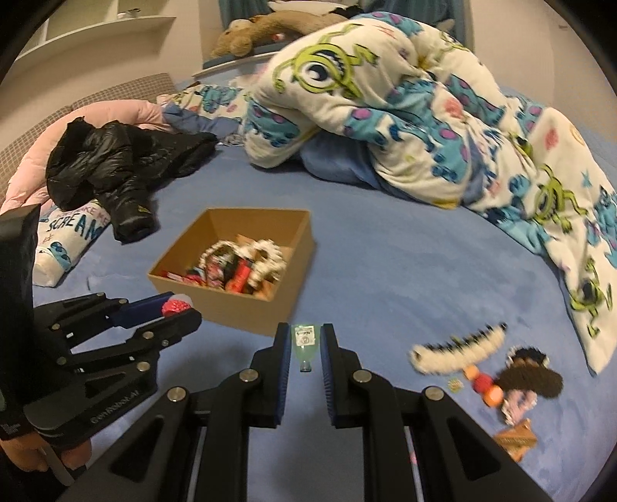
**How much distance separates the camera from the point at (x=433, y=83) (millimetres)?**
402

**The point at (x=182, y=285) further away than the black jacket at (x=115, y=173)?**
no

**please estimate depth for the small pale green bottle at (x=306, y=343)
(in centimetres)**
12.0

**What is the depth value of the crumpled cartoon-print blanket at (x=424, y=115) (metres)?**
0.440

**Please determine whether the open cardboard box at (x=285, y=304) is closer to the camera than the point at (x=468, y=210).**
yes

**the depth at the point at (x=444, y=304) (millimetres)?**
297

